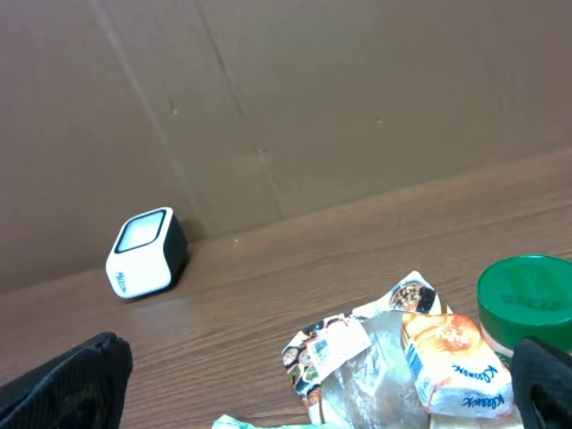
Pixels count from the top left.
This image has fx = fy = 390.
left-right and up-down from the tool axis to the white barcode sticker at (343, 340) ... right 1.2 cm; down 15.1 cm
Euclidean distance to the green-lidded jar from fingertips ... 18.3 cm
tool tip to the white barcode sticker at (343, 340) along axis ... 16.8 cm
